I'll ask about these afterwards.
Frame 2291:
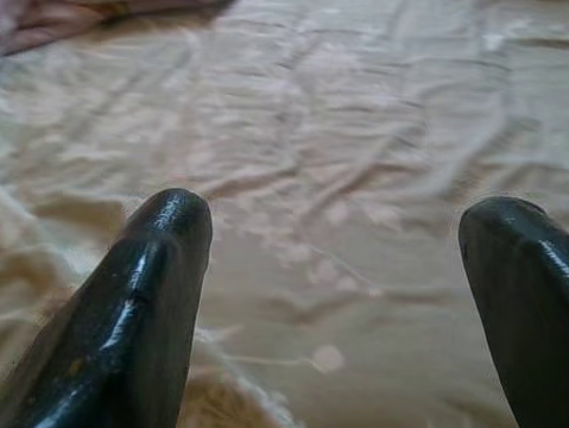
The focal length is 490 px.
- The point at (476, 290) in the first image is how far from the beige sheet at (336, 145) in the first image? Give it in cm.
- about 41.5 cm
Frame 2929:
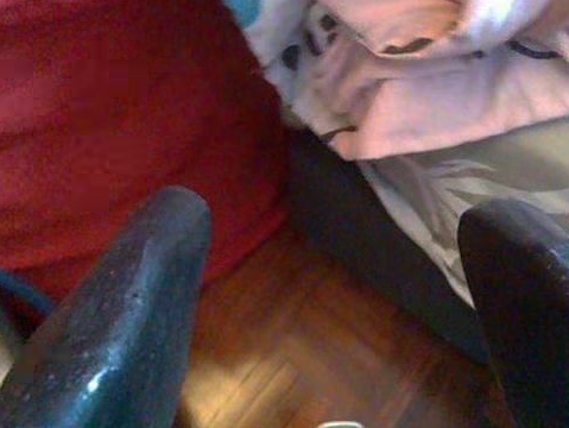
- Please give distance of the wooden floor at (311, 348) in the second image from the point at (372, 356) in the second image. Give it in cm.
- about 7.5 cm
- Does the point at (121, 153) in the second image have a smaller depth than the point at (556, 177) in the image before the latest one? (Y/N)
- Y
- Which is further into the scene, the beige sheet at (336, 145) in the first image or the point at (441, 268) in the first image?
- the beige sheet at (336, 145) in the first image
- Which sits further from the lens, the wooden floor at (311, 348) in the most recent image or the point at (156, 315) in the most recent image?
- the wooden floor at (311, 348) in the most recent image
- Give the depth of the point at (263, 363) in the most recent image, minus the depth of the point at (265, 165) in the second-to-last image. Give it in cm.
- 12.1 cm
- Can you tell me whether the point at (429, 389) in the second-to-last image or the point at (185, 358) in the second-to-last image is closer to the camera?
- the point at (185, 358) in the second-to-last image
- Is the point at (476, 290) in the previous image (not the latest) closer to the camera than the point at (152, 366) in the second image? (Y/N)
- N
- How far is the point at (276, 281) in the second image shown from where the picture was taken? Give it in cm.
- about 63.5 cm
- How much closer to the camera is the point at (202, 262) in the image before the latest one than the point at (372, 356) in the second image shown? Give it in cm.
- 49.2 cm
